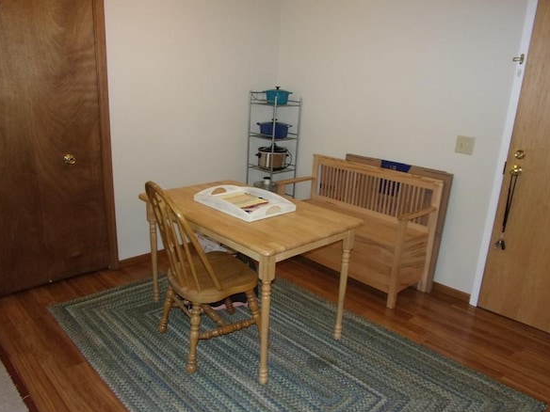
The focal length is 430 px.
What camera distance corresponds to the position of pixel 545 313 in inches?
108

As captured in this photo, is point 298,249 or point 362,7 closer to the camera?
point 298,249

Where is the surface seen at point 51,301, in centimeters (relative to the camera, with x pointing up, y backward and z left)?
(-62, -277, 145)

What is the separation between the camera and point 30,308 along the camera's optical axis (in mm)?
2677

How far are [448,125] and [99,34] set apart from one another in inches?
94.2

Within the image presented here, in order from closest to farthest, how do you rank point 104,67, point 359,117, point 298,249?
point 298,249 < point 104,67 < point 359,117

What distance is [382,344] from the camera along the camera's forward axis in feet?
8.19

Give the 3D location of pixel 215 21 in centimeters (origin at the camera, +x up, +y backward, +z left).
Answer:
(145, -339, 47)

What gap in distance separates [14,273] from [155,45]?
1.83 metres

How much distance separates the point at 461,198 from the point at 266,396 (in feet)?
6.19

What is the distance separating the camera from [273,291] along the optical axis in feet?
10.1

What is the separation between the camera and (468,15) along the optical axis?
278 centimetres

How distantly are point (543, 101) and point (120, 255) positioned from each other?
302 cm

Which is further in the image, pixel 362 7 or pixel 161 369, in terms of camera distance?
pixel 362 7

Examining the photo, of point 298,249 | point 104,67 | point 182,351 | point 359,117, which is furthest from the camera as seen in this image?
point 359,117

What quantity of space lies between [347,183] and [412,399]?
1.80 meters

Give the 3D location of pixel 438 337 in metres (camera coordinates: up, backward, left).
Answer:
(-0.80, -2.63, -0.99)

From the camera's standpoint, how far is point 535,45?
8.35 ft

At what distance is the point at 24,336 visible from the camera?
2.40 meters

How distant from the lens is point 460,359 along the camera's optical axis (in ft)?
7.95

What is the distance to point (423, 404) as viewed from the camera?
2.05m

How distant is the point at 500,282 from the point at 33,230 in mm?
3114

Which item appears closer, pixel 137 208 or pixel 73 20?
pixel 73 20
